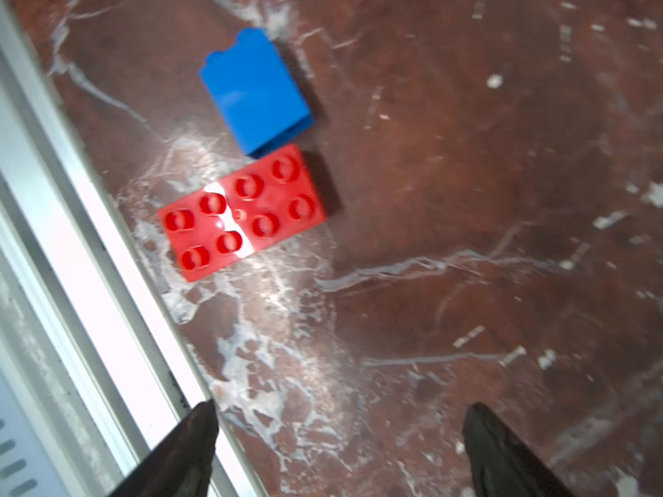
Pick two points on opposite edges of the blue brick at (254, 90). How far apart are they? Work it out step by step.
Real span ≈ 3.2 cm
Opposite edges: (219, 111), (288, 71)
Apparent span = √((288 - 219)² + (111 - 71)²) = 80 px
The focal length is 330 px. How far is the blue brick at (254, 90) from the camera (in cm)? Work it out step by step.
Distance = focal length × real span / apparent span = 330 × 3.2 / 80 = 13.2 cm
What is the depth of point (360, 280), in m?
0.151
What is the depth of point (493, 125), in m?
0.142
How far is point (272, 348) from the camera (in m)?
0.157
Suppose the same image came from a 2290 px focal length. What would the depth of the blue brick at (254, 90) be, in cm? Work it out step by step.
Distance = focal length × real span / apparent span = 2290 × 3.2 / 80 = 91.6 cm
